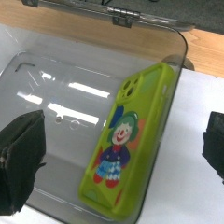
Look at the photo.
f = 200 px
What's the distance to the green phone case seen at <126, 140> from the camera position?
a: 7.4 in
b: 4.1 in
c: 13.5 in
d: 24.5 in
a
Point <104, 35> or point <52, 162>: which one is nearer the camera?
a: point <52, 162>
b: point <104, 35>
a
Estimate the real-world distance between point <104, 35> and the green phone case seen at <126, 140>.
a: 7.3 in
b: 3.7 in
a
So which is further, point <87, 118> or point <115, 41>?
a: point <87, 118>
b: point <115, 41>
b
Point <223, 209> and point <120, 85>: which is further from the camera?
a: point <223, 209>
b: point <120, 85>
b
